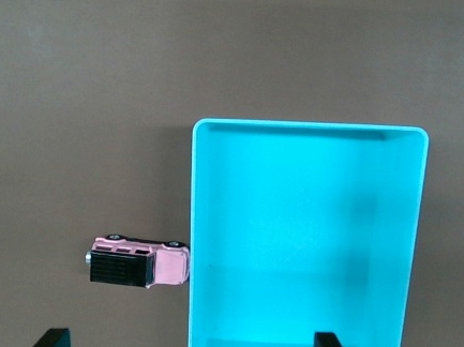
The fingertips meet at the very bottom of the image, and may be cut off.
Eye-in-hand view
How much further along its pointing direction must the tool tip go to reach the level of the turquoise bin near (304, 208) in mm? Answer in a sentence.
Depth-wise, along the approach, the turquoise bin lies in front of the fingers by 370mm.
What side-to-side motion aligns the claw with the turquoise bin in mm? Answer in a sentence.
The sideways correction needed to align the end effector with the turquoise bin is 119mm right.
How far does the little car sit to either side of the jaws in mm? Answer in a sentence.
The side-to-side move that centers the gripper on the little car is 113mm left.
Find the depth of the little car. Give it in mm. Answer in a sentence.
Relative to the camera, the little car sits at a depth of 507mm.
